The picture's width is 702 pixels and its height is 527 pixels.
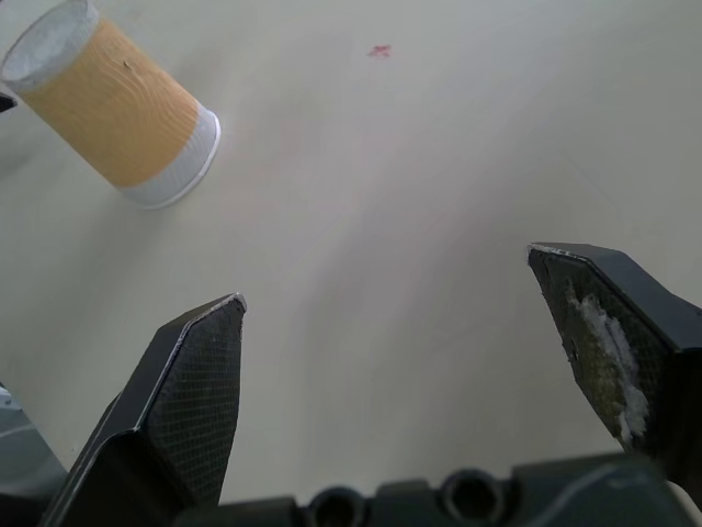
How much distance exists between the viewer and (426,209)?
6.82 inches

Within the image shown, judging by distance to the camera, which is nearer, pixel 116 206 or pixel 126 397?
pixel 126 397

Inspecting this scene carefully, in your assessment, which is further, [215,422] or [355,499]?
[215,422]

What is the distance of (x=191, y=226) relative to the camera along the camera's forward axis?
0.212m

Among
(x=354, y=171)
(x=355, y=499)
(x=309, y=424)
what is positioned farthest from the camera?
(x=354, y=171)

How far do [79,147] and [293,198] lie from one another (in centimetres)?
11.5

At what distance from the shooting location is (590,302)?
0.074 meters

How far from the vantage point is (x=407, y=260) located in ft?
0.540

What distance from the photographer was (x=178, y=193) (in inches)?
8.85

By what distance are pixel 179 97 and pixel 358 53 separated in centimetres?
9.9

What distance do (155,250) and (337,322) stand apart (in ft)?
0.349

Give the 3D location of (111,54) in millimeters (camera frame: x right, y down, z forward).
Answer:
(-106, -94, 193)

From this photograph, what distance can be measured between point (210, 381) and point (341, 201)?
0.404 ft

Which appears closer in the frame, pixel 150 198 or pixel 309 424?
pixel 309 424

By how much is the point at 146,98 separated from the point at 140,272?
8.6 cm

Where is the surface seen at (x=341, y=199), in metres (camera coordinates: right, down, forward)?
(-0.002, -0.028, 0.189)

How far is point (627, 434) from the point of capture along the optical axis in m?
0.068

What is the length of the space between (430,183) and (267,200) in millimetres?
77

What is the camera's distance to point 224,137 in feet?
0.773

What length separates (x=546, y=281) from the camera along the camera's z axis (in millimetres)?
92

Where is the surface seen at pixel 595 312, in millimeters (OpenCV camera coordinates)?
(43, 8, 73)

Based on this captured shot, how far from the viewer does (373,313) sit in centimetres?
15.9

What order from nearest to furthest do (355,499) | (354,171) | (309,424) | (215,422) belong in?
(355,499) → (215,422) → (309,424) → (354,171)
